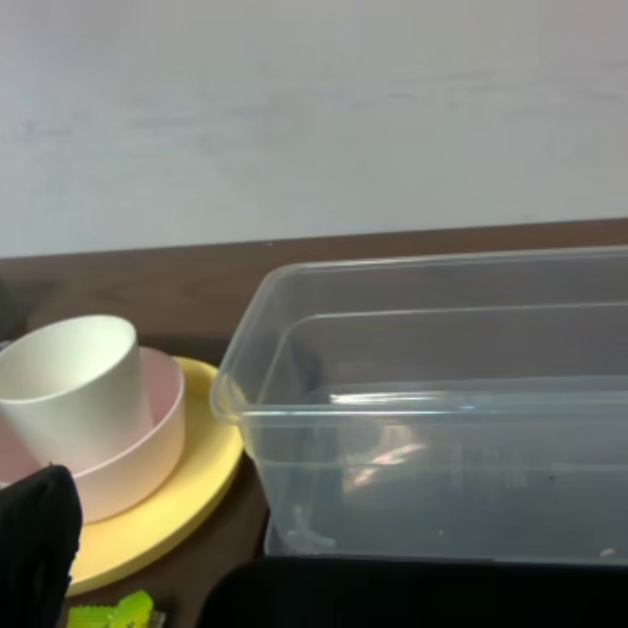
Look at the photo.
Query: Tell me how much farther the gripper must advance to line up with the pale pink bowl at pixel (x=156, y=436).
Result: 7.0 inches.
Query: Is the pale pink bowl at pixel (x=156, y=436) leftward or rightward of the gripper?
Result: Left.
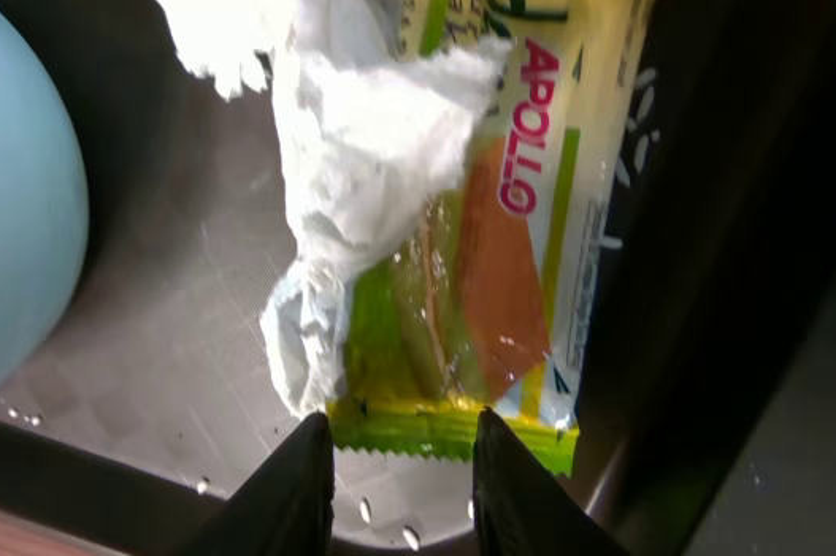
Query: Tell me how much farther the gripper must advance to line up with the green-and-orange wrapper at pixel (x=481, y=257).
Result: 0.7 inches.
Query: Is the green-and-orange wrapper at pixel (x=481, y=257) leftward or rightward of the gripper?
Result: Right.
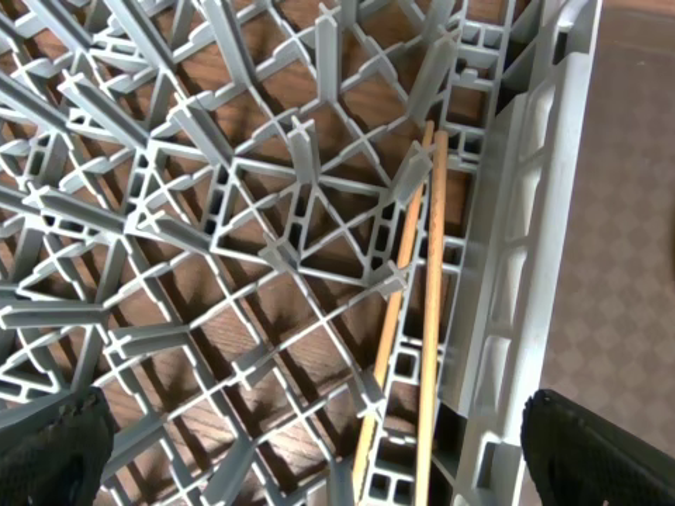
Query: Tell me how much farther the gripper must advance to line up with the chopsticks at pixel (x=432, y=281).
Result: 5.8 inches.
Query: Is the chopsticks at pixel (x=432, y=281) leftward or rightward of the gripper?
Result: Right.
